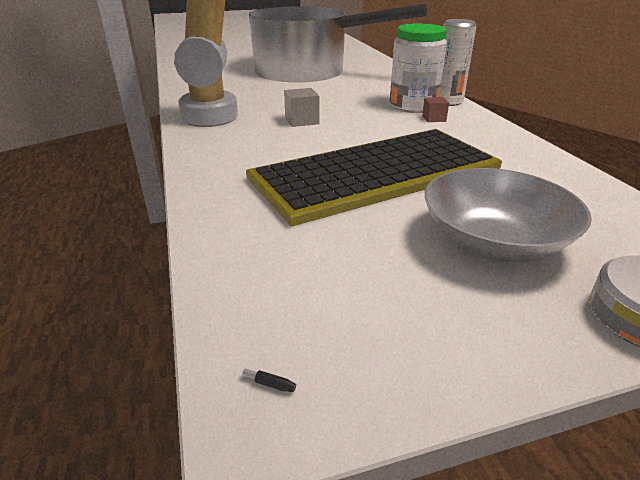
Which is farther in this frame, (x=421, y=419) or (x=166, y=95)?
(x=166, y=95)

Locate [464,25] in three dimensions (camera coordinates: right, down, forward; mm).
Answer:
(232, -345, 749)

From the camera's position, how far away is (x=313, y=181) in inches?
21.32

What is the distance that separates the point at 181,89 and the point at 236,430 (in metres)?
0.773

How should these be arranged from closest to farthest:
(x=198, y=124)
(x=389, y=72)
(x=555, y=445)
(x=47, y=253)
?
1. (x=198, y=124)
2. (x=389, y=72)
3. (x=555, y=445)
4. (x=47, y=253)

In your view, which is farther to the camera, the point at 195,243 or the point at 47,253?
the point at 47,253

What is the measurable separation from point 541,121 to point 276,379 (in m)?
3.745

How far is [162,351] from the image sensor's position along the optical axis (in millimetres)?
1603

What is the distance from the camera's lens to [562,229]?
1.472ft

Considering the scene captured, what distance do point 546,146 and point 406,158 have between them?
0.758 ft

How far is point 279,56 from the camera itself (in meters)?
0.926

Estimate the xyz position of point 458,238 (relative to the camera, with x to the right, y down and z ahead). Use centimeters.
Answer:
(12.4, -0.1, 41.6)

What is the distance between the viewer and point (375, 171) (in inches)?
22.20

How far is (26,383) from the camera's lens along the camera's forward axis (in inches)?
58.69

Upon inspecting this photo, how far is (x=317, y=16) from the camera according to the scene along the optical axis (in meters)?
1.049

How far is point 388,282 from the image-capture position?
1.359ft

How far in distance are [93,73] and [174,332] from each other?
3403 mm
